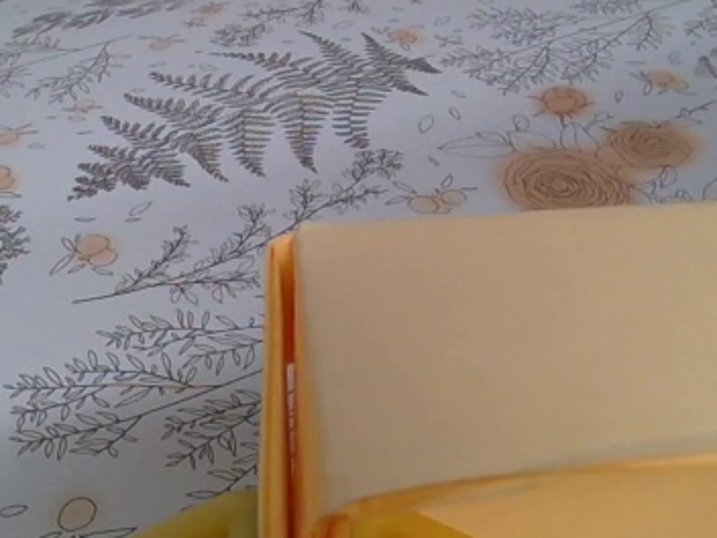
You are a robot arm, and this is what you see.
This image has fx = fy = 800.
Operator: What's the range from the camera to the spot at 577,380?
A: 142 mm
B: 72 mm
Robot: B
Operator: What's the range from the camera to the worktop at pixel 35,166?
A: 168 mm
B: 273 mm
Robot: B
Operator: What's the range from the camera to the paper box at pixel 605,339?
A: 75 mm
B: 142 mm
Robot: A
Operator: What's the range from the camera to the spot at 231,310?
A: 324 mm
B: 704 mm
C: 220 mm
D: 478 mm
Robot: C
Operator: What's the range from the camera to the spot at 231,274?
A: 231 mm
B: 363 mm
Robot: A
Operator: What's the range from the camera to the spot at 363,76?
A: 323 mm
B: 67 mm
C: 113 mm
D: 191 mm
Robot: A
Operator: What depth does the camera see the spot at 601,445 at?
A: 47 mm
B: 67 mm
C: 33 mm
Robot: B
